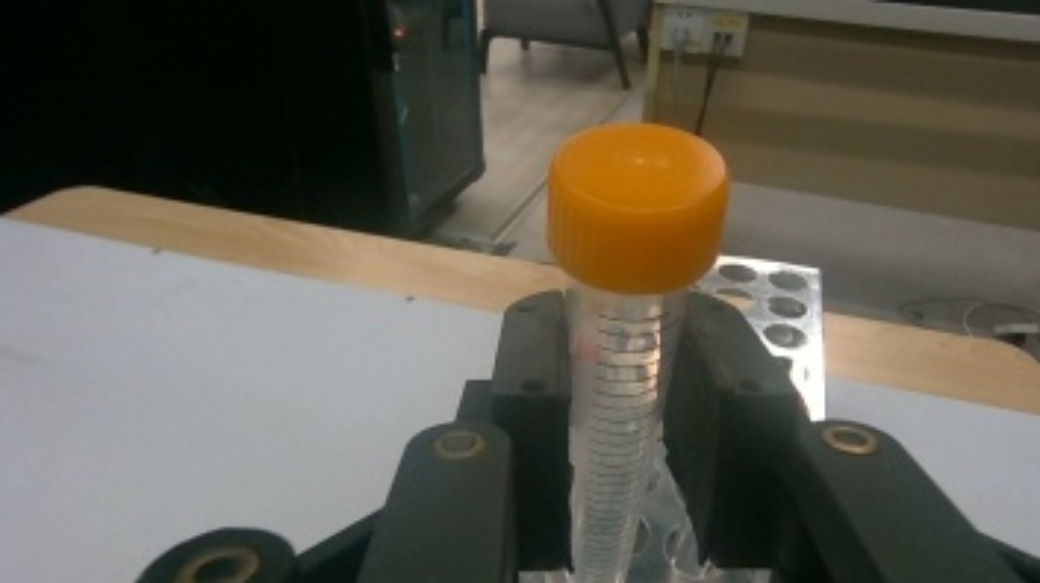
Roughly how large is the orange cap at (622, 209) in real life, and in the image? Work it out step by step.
Physical span ≈ 1.7 cm
Endpoints: (549, 209), (726, 209)
Span in pixels = 726 − 549 = 177 px
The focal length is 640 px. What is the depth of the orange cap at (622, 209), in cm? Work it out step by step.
Depth = focal length × physical span / span in pixels = 640 × 1.7 / 177 = 6.1 cm
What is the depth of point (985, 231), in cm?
204.4
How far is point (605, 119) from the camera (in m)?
2.833
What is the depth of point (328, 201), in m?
1.526
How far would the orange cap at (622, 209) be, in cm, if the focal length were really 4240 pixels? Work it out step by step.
Depth = focal length × physical span / span in pixels = 4240 × 1.7 / 177 = 40.7 cm
